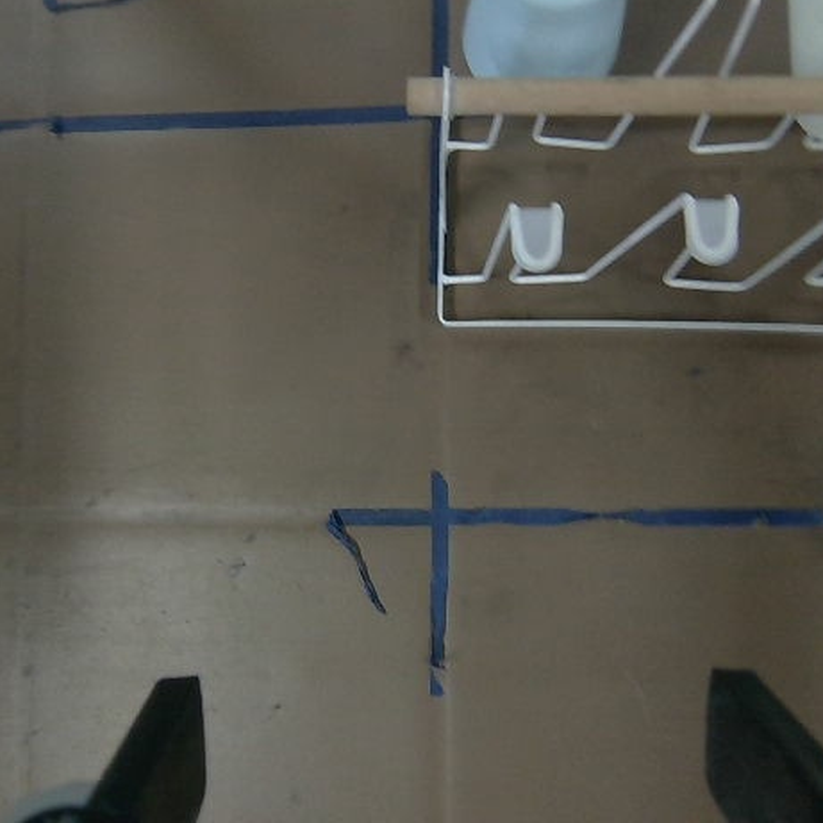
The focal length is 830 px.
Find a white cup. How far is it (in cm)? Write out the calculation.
Position in the image: (538, 20)
Endpoints: (466, 22), (622, 22)
Apparent size = 622 - 466 = 156 px
Actual size ~ 6.9 cm
Depth = focal length * actual size / apparent size = 830 * 6.9 / 156 = 36.7 cm
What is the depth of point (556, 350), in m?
0.476
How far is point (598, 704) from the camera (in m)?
0.465
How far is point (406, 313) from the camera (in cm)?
48.4
